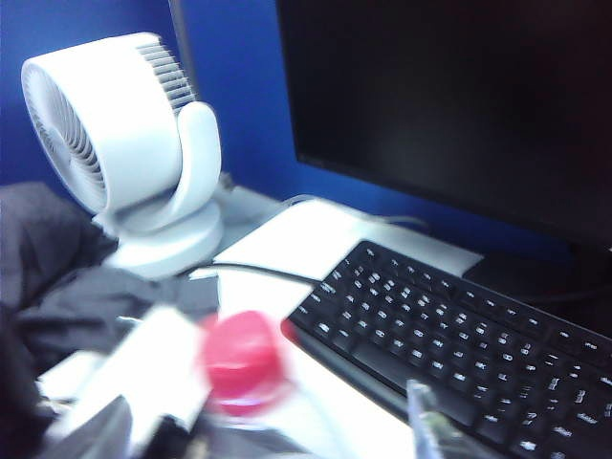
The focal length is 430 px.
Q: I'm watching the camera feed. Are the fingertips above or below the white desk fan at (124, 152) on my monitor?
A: The fingertips appear below the white desk fan at (124, 152) in the image.
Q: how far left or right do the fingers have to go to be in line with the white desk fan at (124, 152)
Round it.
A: For the white desk fan at (124, 152): 20 cm to the left.
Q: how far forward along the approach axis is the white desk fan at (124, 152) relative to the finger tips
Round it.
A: About 38 cm along the axis.
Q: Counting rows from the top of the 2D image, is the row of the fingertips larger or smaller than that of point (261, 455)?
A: The row number is smaller for the fingertips.
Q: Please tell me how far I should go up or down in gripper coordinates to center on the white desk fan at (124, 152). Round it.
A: The TCP, moving up or down in the end effector's frame to center on the white desk fan at (124, 152), needs to go 10 cm down.
